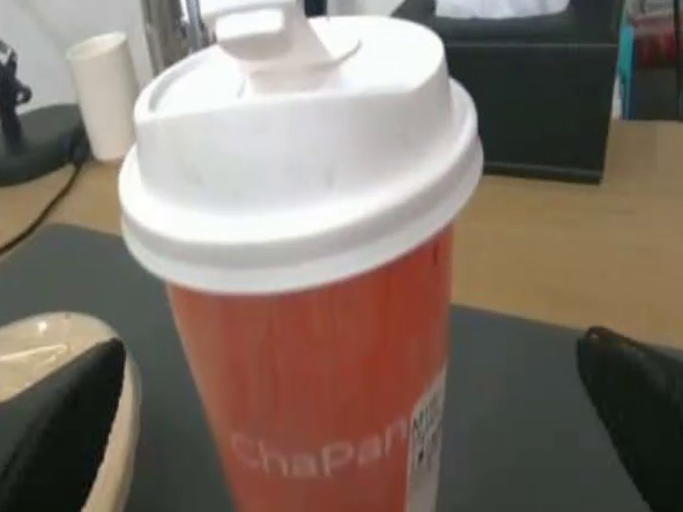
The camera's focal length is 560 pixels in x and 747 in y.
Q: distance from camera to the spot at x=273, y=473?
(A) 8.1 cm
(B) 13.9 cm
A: B
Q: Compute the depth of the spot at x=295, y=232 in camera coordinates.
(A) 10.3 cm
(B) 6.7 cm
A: A
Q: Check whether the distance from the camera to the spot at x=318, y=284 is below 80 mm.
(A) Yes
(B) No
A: B
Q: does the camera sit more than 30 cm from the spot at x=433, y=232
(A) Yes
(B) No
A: B
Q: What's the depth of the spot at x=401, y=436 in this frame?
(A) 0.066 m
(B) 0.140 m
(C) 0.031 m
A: B
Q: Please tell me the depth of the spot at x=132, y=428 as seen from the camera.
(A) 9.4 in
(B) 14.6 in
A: A
